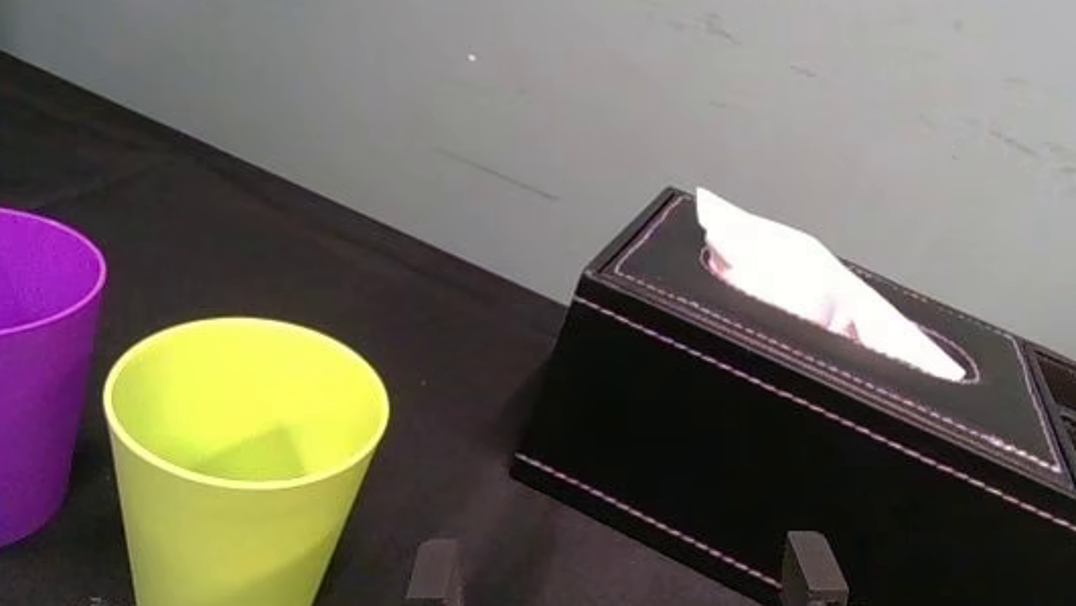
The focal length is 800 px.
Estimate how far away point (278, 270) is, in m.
0.39
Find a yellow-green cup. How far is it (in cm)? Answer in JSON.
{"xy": [246, 420], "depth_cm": 22.5}
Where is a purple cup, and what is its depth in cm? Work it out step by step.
Position in the image: (7, 278)
Edges: (10, 211), (10, 542)
Span in pixels = 542 - 211 = 331 px
Physical span: about 9.4 cm
Distance from the camera = focal length * physical span / span in pixels = 800 * 9.4 / 331 = 22.7 cm
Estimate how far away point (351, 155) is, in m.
0.76
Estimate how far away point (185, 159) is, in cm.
45.7
